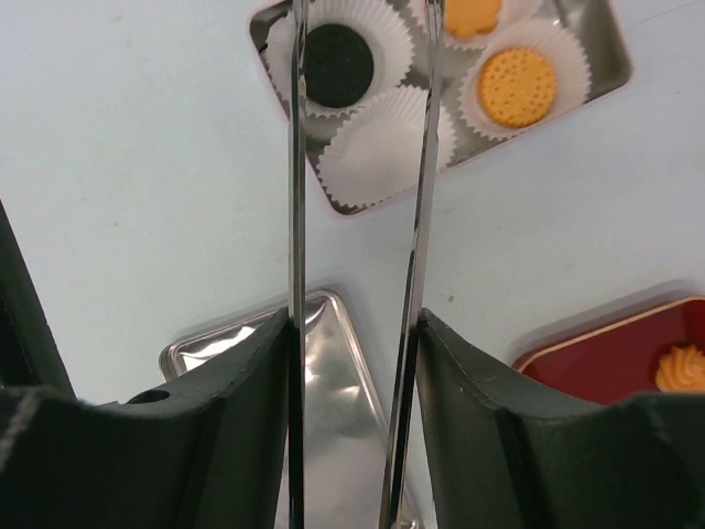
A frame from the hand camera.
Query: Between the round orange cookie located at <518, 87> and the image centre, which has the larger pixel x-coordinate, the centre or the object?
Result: the object
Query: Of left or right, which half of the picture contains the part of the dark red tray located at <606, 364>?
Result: right
